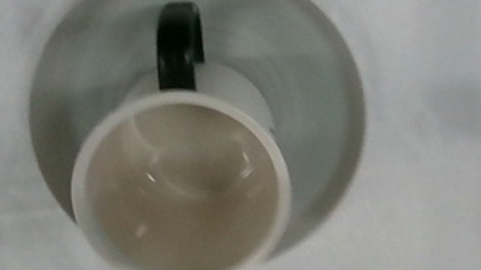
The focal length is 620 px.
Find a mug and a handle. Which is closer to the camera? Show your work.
Mug: at (181, 181), depth ≈ 34.8 cm
Handle: at (178, 39), depth ≈ 28.4 cm
Comparison: 28.4 < 34.8
Answer: handle
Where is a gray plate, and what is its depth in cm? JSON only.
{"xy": [264, 29], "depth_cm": 33.3}
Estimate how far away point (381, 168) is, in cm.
36.7
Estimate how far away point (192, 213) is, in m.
0.339
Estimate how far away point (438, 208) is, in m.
0.377
